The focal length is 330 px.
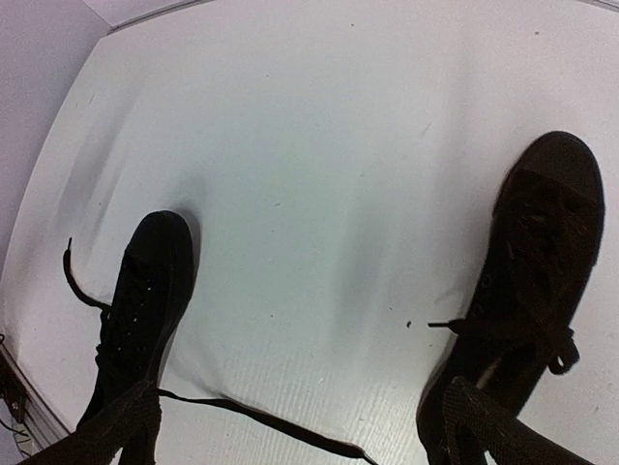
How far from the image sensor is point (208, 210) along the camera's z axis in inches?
12.96

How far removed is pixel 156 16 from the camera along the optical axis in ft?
1.70

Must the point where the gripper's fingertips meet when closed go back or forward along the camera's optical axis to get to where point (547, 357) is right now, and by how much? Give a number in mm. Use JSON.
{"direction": "forward", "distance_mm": 55}

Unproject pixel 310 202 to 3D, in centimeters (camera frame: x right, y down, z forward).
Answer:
(0.7, -2.6, 29.1)

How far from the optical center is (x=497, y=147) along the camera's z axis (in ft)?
0.80

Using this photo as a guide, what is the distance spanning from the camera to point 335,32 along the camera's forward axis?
33.6 cm

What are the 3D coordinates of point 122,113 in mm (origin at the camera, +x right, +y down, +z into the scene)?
(-281, -186, 446)

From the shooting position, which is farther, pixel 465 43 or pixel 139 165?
pixel 139 165

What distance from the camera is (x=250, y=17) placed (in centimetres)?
39.8

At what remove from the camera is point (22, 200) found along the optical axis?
53.4cm

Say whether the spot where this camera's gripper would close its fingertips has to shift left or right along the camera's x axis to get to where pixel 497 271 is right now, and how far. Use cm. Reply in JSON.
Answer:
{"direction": "right", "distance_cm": 11.8}

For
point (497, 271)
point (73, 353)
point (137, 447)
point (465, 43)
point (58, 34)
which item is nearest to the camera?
point (137, 447)

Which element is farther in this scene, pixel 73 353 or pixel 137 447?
pixel 73 353

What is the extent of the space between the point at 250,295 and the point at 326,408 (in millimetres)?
116

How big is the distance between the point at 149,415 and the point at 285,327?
0.19 m

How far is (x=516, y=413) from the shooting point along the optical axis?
0.16 m

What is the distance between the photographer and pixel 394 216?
261 millimetres

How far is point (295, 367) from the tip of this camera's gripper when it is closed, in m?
0.17

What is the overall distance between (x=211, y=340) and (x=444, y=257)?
215 millimetres

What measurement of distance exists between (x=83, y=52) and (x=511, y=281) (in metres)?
0.92

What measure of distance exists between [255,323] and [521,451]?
0.809 ft

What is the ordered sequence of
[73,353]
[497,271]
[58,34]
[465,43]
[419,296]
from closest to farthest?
[497,271] < [419,296] < [465,43] < [73,353] < [58,34]

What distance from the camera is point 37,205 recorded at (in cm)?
49.3

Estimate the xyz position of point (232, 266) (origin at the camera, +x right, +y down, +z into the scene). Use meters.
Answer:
(-0.064, 0.031, 0.302)

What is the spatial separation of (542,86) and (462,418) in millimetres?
306

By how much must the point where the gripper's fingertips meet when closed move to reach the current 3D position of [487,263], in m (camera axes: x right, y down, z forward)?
(0.119, -0.032, 0.100)

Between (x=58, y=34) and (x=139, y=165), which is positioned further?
(x=58, y=34)
